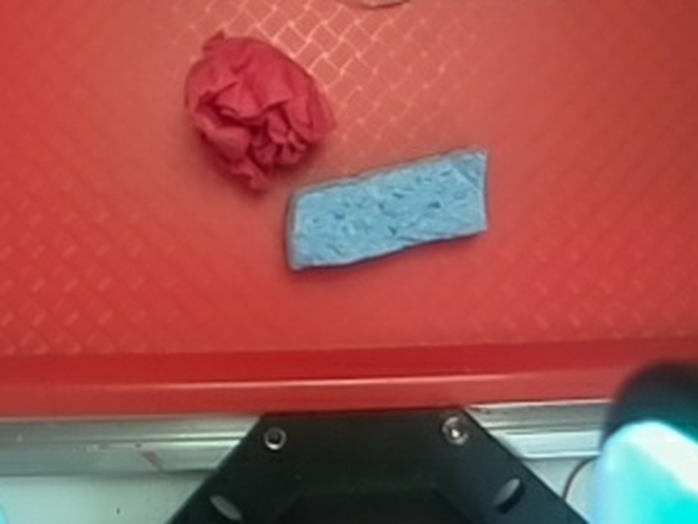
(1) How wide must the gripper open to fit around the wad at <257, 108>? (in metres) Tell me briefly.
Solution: From the image, the width of the wad at <257, 108> is estimated at 0.05 metres.
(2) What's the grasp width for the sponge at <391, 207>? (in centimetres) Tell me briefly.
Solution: To fit around the sponge at <391, 207>, the fingers should spread 3 centimetres.
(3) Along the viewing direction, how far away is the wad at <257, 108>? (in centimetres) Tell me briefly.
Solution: The distance from the camera to the wad at <257, 108> is 25 centimetres.
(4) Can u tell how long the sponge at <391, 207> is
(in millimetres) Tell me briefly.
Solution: The span of the sponge at <391, 207> along its longest direction is 68 millimetres.
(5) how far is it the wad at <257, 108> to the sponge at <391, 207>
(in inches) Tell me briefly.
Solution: The wad at <257, 108> and the sponge at <391, 207> are 2 inches apart.
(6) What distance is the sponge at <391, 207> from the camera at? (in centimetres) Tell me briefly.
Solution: In camera coordinates, the sponge at <391, 207> has a depth of 27 centimetres.
